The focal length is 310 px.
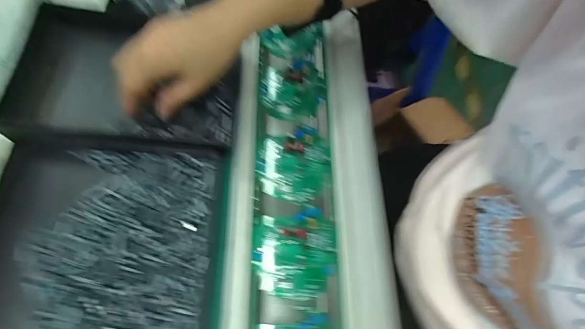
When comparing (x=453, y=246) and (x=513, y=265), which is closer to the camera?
(x=513, y=265)

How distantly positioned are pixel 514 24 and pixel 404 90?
729 mm

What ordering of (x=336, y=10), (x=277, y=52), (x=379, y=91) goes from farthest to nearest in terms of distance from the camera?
(x=379, y=91) → (x=277, y=52) → (x=336, y=10)

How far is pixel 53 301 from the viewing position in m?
0.258

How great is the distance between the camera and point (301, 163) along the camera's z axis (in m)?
0.369

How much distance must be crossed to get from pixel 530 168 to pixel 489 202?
0.219 ft

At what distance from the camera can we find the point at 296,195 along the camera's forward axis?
1.160 ft

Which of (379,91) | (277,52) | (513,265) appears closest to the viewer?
(513,265)

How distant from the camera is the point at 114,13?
0.370 m

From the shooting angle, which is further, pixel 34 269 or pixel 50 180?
pixel 50 180

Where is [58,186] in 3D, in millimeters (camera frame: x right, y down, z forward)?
(-231, 22, 305)

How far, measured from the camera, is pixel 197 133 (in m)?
0.343

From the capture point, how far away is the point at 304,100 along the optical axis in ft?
1.326

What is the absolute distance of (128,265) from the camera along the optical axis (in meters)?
0.275

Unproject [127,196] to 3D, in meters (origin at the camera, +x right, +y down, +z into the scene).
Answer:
(-0.165, 0.032, 0.310)

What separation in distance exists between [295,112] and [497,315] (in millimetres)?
295

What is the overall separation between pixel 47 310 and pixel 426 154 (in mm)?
579

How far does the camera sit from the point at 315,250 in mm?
328

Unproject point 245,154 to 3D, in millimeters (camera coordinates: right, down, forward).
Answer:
(-55, -12, 360)

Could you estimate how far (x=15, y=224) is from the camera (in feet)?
0.953

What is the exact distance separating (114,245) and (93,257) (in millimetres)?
18

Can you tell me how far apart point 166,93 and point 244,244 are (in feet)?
0.578

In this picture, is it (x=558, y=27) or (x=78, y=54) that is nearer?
(x=558, y=27)
